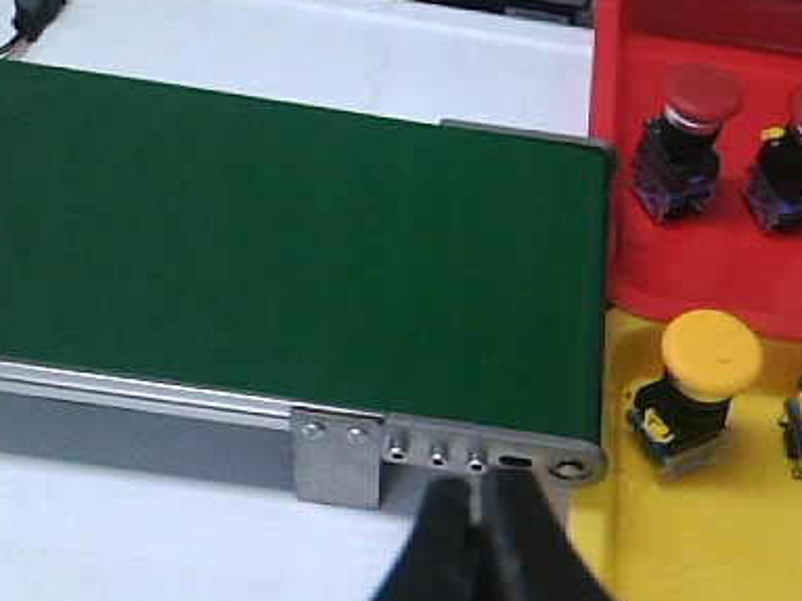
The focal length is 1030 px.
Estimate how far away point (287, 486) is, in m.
0.417
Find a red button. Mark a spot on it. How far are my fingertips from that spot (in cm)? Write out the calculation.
Where the fingertips would meet: pixel (501, 556), depth: about 11.7 cm
Red button: pixel (702, 93), depth: about 47.1 cm
Ahead = object depth - fingertip depth = 47.1 - 11.7 = 35.4 cm
Right of the fingertips: about 10.1 cm
Down from the fingertips: about -11.4 cm
Distance = sqrt(ahead^2 + right^2 + down^2) = sqrt(35.4^2 + 10.1^2 + (-11.4)^2) = 38.5 cm
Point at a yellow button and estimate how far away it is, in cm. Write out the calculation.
Location: (713, 350)
Opposite edges: (662, 355), (761, 355)
Apparent size = 761 - 662 = 99 px
Real size: about 3.6 cm
Depth = focal length * real size / apparent size = 1030 * 3.6 / 99 = 37.5 cm
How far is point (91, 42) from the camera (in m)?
0.566
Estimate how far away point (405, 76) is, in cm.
57.6
